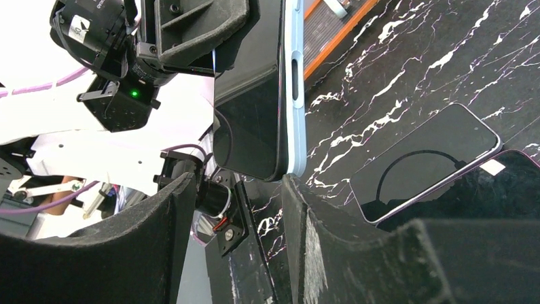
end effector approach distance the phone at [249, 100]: 40 mm
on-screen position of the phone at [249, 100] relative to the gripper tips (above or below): above
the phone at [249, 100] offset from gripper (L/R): 7 mm right
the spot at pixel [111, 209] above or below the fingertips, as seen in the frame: below
